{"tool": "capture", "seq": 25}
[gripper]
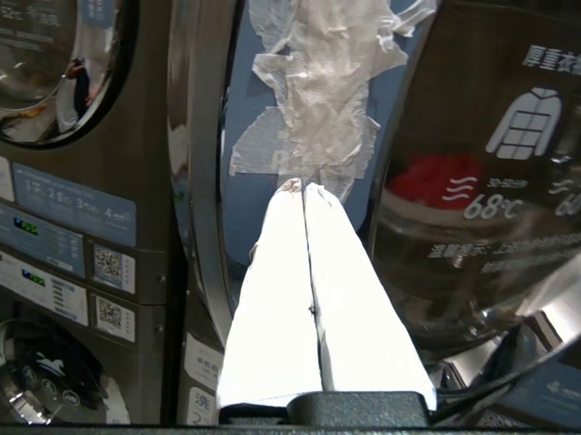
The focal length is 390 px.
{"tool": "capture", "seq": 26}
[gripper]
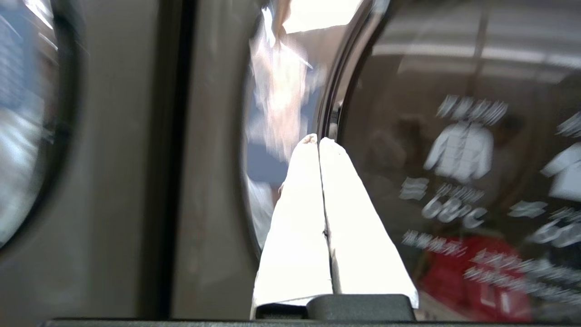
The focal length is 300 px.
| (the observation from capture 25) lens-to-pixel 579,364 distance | 20.4 in |
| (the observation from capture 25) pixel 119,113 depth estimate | 24.4 in |
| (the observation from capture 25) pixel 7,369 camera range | 42.9 in |
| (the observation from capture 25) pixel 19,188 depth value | 29.7 in |
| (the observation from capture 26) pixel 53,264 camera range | 13.2 in |
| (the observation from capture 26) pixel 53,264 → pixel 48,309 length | 1.9 in |
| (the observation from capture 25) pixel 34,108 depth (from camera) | 25.8 in |
